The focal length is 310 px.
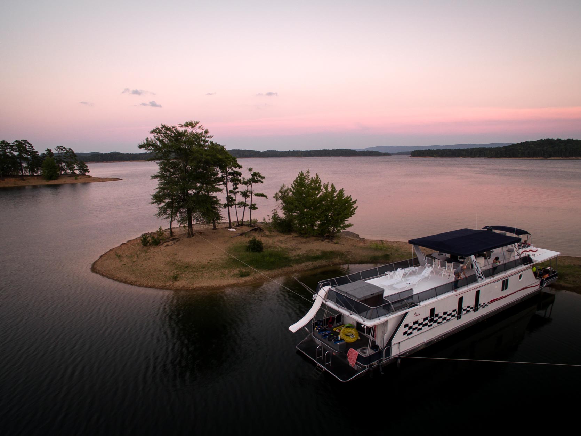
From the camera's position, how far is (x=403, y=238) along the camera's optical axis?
3789 cm

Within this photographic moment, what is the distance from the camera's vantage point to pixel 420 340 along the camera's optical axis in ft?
49.3

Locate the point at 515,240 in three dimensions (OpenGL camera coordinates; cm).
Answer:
(1335, -133, -1815)

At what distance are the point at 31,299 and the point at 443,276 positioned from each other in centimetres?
2828

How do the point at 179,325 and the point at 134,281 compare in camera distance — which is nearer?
the point at 179,325

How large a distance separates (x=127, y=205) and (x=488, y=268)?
229ft

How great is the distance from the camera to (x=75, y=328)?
19.2 m

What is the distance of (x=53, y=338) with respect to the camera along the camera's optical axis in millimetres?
18149

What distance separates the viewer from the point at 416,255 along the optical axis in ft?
62.9

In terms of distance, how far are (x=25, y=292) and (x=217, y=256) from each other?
14.6m

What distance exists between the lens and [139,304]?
2202 centimetres

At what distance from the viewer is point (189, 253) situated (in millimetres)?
30783

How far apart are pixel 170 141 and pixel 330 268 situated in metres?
21.3

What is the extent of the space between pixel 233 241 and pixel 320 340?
21.4 m

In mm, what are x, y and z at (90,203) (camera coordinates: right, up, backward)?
(-45960, 3251, -73126)

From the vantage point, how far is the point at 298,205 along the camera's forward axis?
35.4m

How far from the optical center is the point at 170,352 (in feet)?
53.3

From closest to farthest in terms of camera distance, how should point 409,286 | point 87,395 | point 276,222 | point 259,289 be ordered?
1. point 87,395
2. point 409,286
3. point 259,289
4. point 276,222

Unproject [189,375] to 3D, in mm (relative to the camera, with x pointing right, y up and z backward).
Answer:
(-4597, -7224, -14411)

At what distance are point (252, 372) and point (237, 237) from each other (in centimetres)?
2274

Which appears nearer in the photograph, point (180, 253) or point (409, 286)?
point (409, 286)

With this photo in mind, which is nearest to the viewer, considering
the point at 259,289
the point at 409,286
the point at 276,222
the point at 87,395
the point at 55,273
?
the point at 87,395
